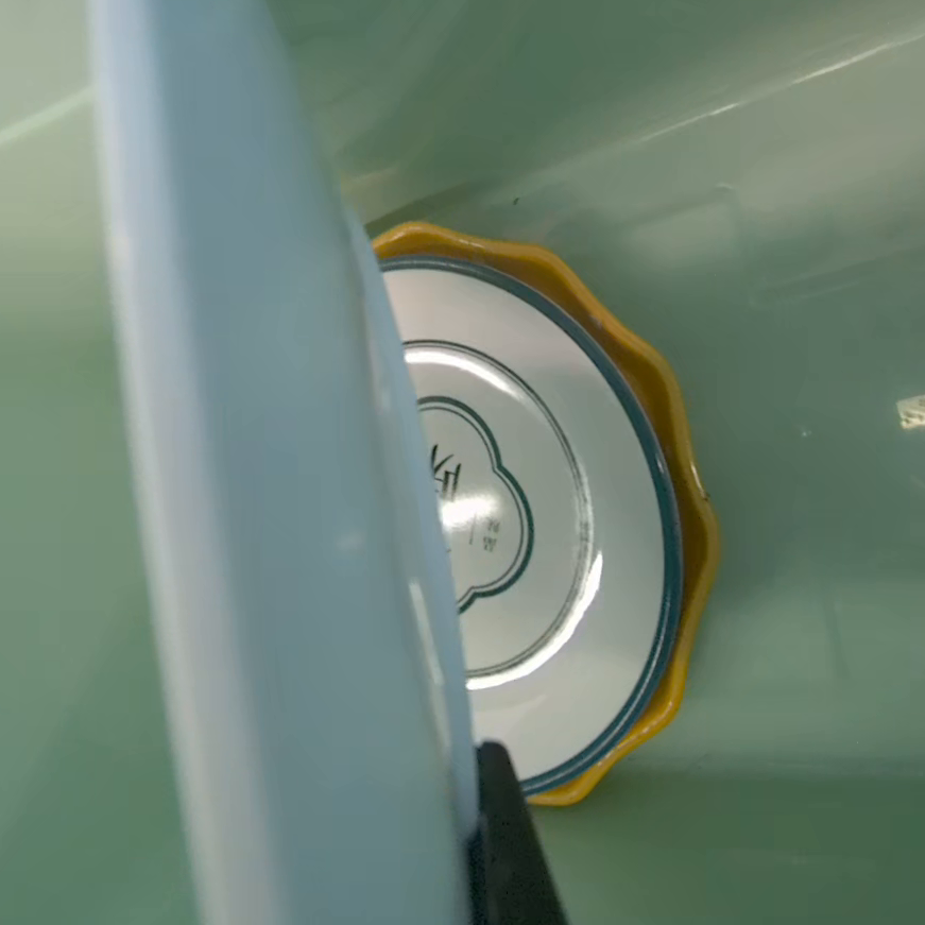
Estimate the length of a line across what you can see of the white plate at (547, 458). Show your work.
Real size ≈ 14.0 cm
Opposite edges: (508, 277), (602, 756)
Size in the image = √((602 − 508)² + (756 − 277)²) = 488 px
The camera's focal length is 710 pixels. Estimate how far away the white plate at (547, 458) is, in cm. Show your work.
Depth = focal length × real size / size in the image = 710 × 14.0 / 488 = 20.4 cm
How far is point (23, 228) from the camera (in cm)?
19.5
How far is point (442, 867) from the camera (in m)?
0.069
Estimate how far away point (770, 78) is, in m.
0.213
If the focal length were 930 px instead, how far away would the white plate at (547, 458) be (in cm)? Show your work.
Depth = focal length × real size / size in the image = 930 × 14.0 / 488 = 26.7 cm
